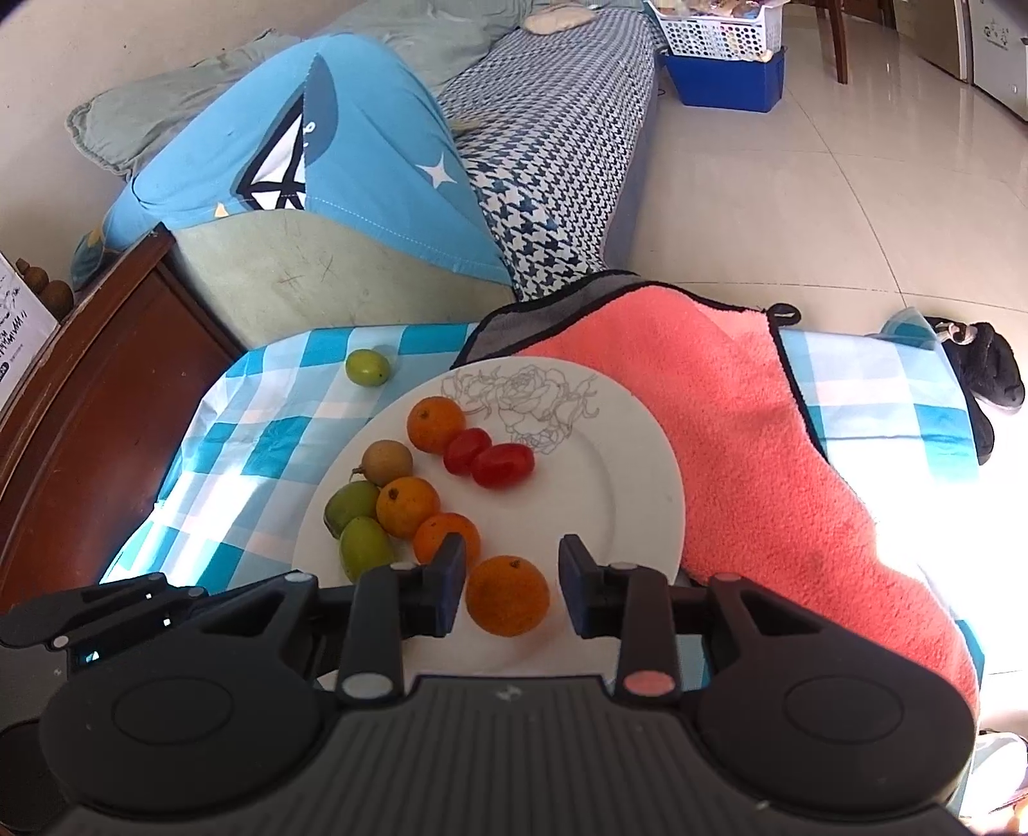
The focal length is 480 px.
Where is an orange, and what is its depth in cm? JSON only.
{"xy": [408, 500], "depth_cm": 21.9}
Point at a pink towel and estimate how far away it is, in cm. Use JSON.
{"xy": [769, 512], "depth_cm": 15.6}
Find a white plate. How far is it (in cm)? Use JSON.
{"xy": [604, 483], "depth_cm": 21.0}
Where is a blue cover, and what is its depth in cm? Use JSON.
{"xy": [333, 132], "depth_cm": 24.1}
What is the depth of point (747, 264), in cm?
73.7
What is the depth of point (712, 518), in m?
0.172
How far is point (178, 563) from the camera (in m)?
0.304
